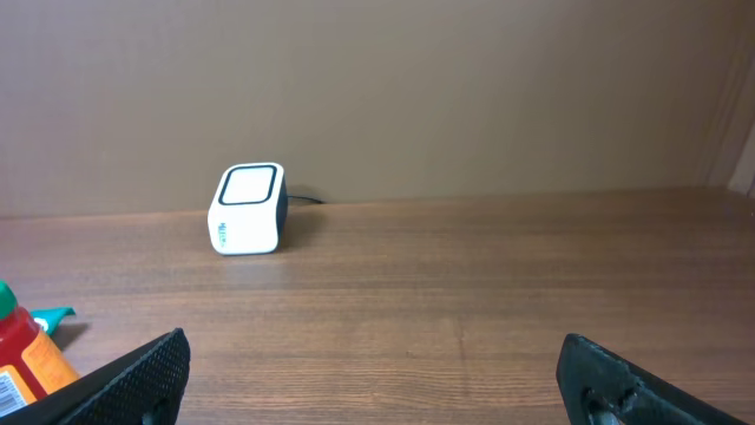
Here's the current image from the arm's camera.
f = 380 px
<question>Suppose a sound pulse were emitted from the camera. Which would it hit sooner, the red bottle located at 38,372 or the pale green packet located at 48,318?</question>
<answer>the red bottle</answer>
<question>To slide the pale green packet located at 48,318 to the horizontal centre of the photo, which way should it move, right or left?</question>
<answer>right</answer>
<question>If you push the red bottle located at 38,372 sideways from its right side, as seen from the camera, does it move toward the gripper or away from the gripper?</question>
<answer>away from the gripper</answer>
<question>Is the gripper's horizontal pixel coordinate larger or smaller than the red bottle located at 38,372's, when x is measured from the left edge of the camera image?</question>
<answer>larger</answer>
